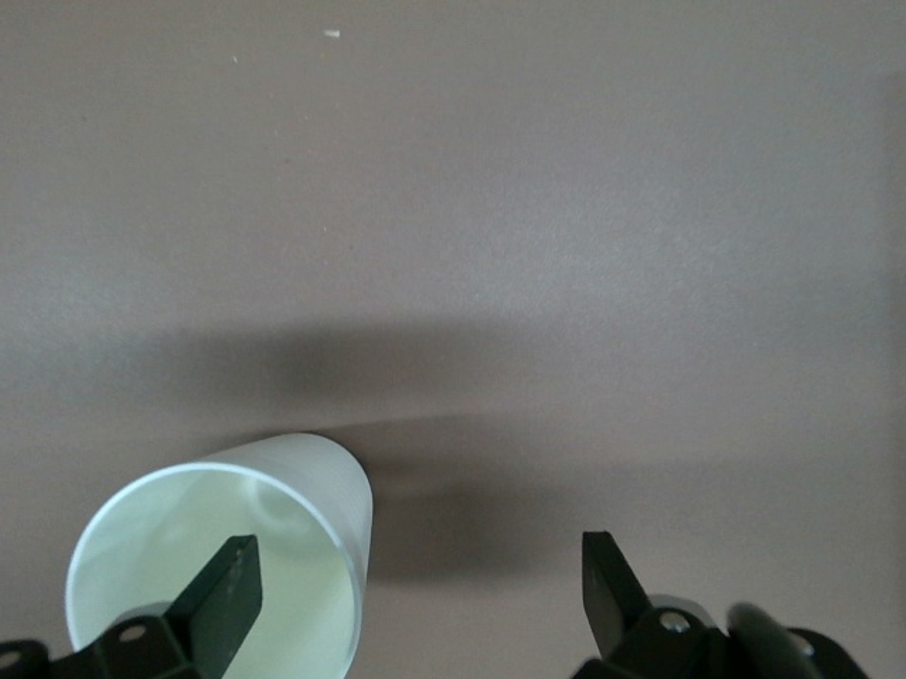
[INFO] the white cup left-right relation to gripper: left
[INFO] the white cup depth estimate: 14 cm
